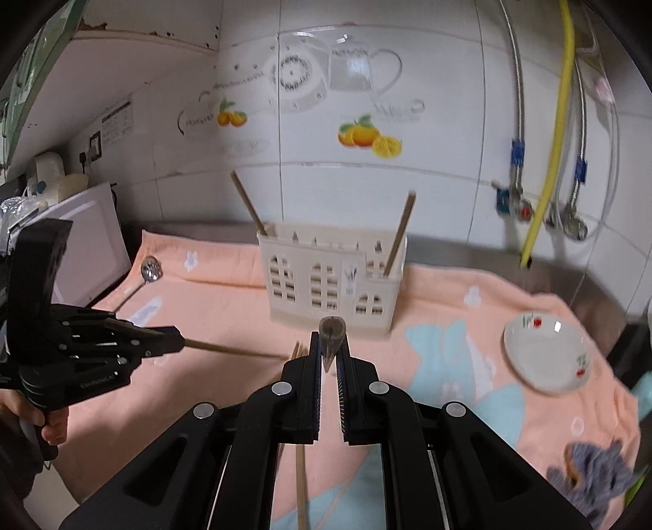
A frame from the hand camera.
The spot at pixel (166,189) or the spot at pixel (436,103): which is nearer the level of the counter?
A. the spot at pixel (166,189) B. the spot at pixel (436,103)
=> A.
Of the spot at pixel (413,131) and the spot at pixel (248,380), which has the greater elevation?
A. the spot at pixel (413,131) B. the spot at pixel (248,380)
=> A.
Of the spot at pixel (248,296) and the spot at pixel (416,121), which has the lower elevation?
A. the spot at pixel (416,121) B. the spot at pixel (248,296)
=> B.
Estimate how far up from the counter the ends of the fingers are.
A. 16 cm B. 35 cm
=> A.
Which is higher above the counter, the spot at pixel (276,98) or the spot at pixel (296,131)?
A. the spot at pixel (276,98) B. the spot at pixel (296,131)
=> A.
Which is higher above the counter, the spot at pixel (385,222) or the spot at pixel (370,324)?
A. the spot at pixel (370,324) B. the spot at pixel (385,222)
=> B.
